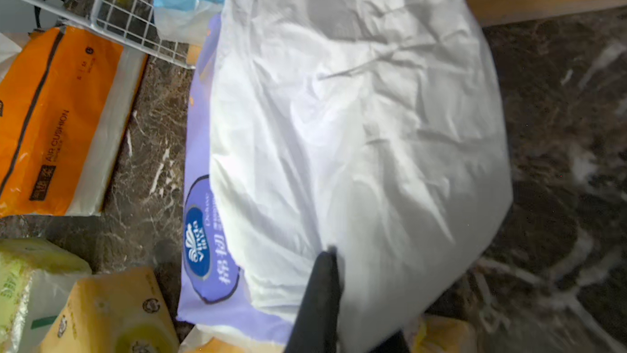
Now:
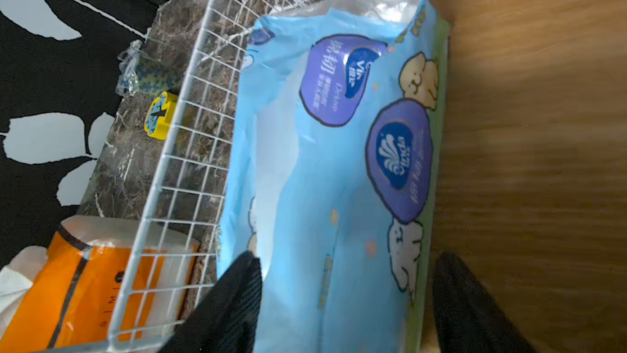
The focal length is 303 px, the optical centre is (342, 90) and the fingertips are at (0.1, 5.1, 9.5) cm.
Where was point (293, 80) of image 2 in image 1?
out of view
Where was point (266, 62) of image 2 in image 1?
out of view
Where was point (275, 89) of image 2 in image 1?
out of view
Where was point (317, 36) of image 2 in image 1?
out of view
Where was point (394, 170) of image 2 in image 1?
out of view
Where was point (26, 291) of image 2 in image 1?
[17, 54]
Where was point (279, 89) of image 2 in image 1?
out of view
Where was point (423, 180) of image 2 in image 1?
out of view
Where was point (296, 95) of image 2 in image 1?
out of view
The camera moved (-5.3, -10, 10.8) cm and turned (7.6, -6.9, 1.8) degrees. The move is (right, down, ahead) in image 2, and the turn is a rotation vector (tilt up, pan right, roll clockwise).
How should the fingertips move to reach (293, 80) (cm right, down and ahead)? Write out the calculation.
In image 1: out of view, so can't triangulate
Depth by eye ≈ 13.9 cm
Right of the camera = (x − centre x) × depth ÷ focal length = (293 − 342) × 13.9 ÷ 303 = -2.2 cm
Down from the camera = (y − centre y) × depth ÷ focal length = (80 − 90) × 13.9 ÷ 303 = -0.5 cm
Offset = (right, down, depth) − fingertips = (-2.2, -0.5, 13.9) − (0.1, 5.1, 9.5) = (-2.3, -5.6, 4.4) cm
Would closing now pinch that exact spot? no
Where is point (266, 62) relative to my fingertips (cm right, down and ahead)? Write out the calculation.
In image 1: out of view, so can't triangulate
Depth by eye ≈ 14.8 cm
Right of the camera = (x − centre x) × depth ÷ focal length = (266 − 342) × 14.8 ÷ 303 = -3.7 cm
Down from the camera = (y − centre y) × depth ÷ focal length = (62 − 90) × 14.8 ÷ 303 = -1.4 cm
Offset = (right, down, depth) − fingertips = (-3.7, -1.4, 14.8) − (0.1, 5.1, 9.5) = (-3.8, -6.5, 5.3) cm
Would closing now pinch that exact spot? no
